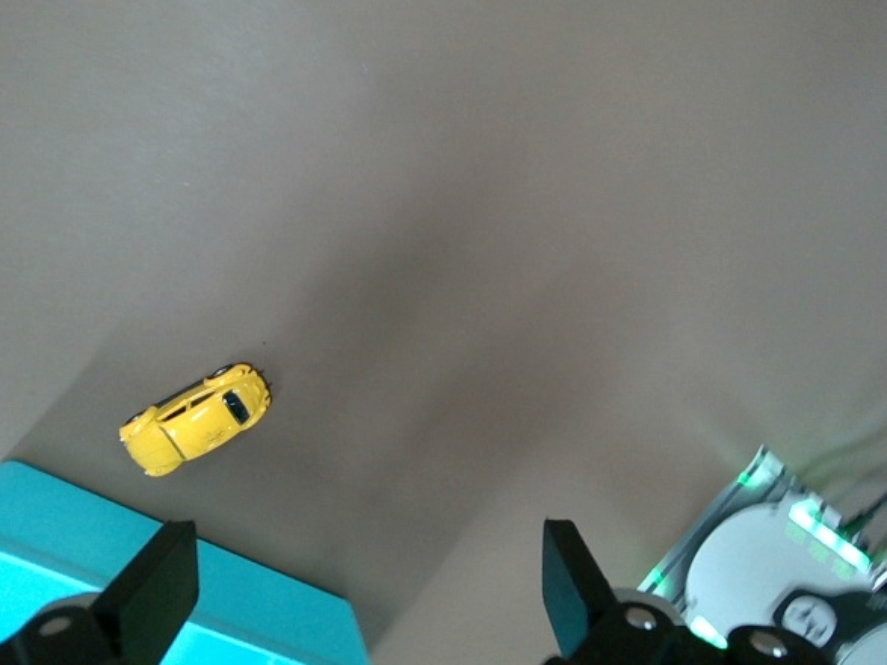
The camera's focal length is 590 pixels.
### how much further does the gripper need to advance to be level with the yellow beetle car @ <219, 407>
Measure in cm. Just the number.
23.7

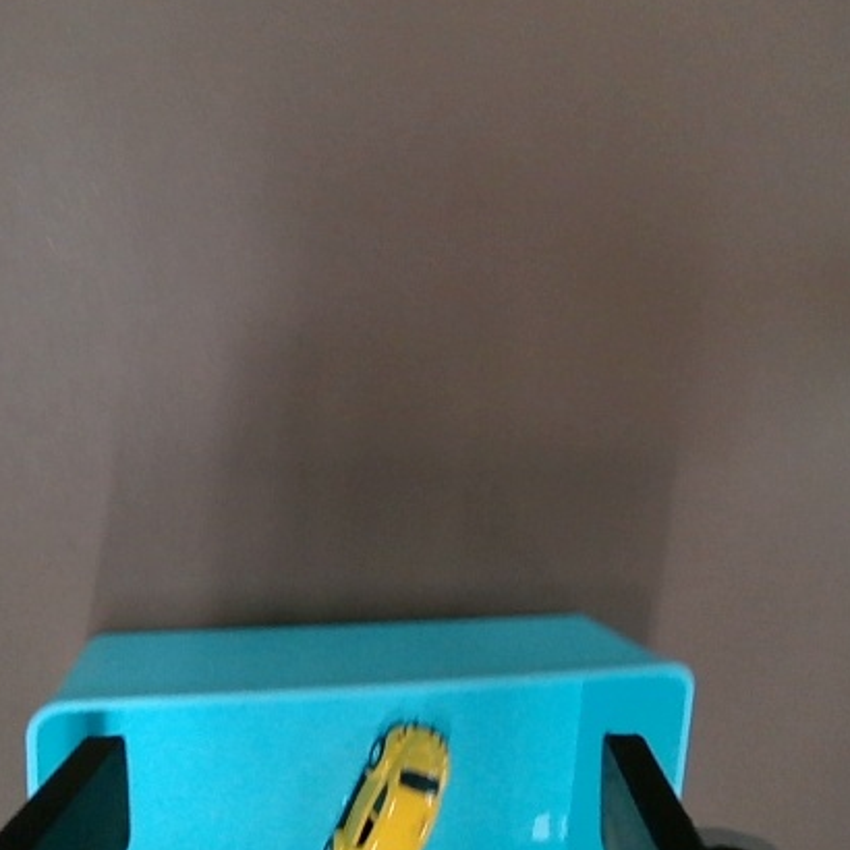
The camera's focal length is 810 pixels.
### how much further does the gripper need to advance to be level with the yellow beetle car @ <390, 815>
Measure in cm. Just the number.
26.7

